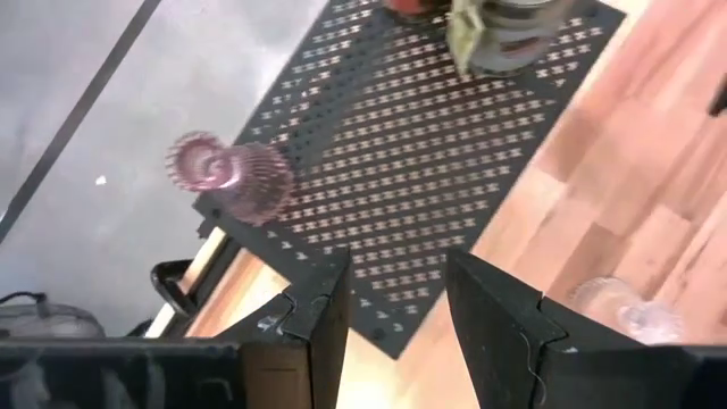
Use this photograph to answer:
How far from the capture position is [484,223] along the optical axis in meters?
0.284

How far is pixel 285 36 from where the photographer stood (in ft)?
4.299

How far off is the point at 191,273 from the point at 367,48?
1.135 ft

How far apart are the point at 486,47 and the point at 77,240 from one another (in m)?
1.626

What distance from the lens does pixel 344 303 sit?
0.095 meters

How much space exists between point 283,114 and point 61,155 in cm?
155.7

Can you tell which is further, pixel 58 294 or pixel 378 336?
pixel 58 294

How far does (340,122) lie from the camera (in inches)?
12.34

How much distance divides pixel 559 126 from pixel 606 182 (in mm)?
79

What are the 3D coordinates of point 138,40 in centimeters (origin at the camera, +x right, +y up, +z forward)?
(-89.1, 65.1, 141.7)

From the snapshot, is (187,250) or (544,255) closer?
(544,255)

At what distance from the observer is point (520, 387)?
66 millimetres

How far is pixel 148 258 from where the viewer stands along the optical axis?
130.6 centimetres

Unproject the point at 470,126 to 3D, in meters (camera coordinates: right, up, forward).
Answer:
(0.083, 0.065, 0.294)

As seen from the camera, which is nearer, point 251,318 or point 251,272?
point 251,318

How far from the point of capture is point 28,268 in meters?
1.372

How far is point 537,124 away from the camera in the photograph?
286 mm

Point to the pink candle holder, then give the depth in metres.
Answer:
(230, 178), 0.245 metres
